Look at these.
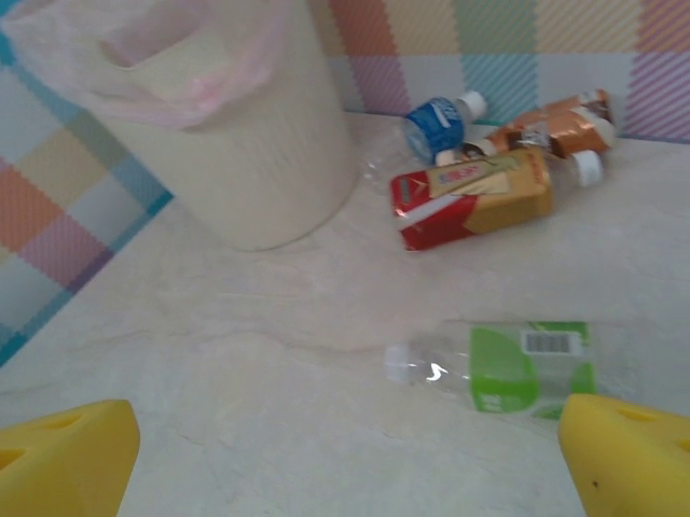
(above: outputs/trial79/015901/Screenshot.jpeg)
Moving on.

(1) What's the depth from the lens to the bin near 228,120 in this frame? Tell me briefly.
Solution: About 37.0 cm.
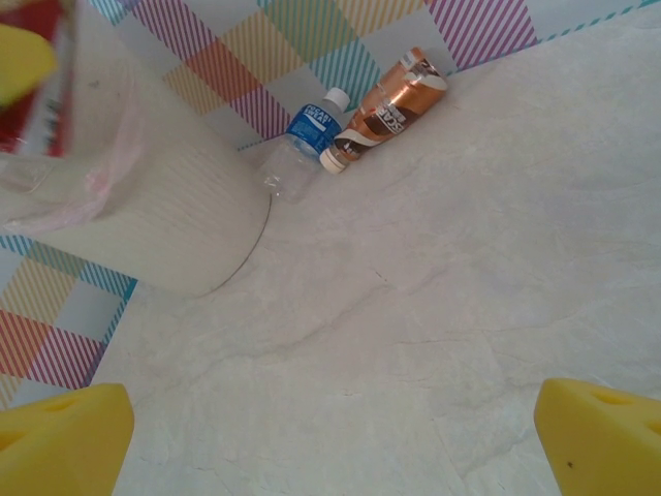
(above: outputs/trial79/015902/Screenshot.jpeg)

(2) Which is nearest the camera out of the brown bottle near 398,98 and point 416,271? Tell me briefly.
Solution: point 416,271
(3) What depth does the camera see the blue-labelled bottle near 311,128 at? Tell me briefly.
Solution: The blue-labelled bottle near 311,128 sits about 50.6 cm away.
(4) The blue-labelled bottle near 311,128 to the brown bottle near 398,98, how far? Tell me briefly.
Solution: ~12.0 cm
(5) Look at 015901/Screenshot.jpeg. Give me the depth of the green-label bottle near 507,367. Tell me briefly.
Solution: 27.0 cm or so.
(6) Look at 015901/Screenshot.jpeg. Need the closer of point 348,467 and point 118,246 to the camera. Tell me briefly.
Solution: The nearer one is point 348,467.
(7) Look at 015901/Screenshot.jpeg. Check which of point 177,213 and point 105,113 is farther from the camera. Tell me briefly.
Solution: That's point 177,213.
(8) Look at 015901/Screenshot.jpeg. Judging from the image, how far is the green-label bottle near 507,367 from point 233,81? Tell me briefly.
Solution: approx 29.7 cm
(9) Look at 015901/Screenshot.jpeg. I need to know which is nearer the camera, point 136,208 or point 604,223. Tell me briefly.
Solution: Point 604,223, by the look of it.
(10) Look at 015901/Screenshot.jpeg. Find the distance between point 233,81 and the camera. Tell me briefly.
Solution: About 34.2 cm from the camera.
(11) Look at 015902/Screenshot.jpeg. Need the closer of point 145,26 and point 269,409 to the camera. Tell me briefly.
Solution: Looks like point 269,409.
